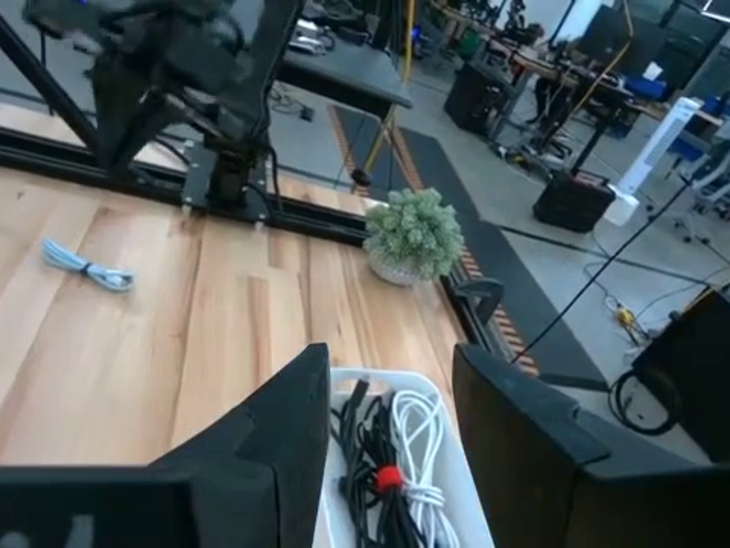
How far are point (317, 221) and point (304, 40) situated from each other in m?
0.564

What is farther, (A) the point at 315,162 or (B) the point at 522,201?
(B) the point at 522,201

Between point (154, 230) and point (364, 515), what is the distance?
456 mm

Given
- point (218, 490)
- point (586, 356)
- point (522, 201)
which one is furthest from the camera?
point (522, 201)

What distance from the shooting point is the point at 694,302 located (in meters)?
2.293

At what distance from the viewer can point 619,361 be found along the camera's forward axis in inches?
104.37

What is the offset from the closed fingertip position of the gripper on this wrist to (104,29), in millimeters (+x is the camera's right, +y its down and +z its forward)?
(-204, -203, 255)

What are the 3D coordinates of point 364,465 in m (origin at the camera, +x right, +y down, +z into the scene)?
(-0.001, 0.173, 0.445)

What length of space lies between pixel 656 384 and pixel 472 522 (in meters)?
2.302

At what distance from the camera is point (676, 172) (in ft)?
17.569

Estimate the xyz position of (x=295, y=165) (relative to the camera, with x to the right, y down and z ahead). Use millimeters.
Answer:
(-422, -660, 2991)

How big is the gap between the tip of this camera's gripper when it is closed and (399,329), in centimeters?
59.2

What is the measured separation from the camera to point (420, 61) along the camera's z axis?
19.652ft

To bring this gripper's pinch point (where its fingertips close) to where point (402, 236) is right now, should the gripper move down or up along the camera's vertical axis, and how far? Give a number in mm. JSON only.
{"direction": "up", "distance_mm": 71}

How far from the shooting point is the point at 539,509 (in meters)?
0.069

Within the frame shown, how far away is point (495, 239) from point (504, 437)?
3350 mm

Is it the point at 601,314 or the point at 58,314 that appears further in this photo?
the point at 601,314

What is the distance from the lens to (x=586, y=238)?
4.041 metres

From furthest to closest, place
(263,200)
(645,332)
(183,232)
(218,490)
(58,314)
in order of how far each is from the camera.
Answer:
(645,332) > (263,200) > (183,232) > (58,314) > (218,490)

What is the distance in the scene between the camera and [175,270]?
24.20 inches

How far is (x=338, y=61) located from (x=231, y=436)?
49.34 inches

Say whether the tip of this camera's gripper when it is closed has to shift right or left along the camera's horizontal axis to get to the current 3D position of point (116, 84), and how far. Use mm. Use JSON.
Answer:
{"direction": "left", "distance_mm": 204}

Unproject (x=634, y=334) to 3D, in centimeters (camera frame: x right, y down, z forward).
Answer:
(160.4, 35.7, 297.0)

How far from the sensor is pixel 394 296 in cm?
75.9

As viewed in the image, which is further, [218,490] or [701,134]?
[701,134]

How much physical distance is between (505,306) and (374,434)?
7.586ft

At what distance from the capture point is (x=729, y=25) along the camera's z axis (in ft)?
16.819
